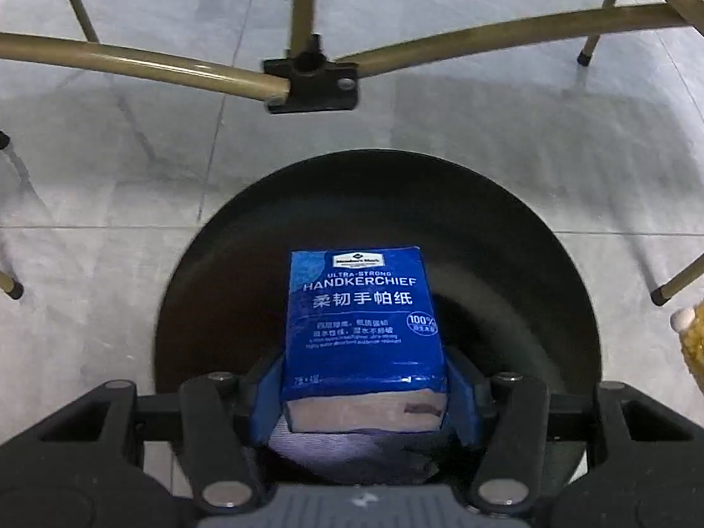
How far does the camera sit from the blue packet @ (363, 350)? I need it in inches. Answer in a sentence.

In this image, the depth of the blue packet @ (363, 350) is roughly 5.4in.

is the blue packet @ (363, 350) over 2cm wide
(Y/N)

Y

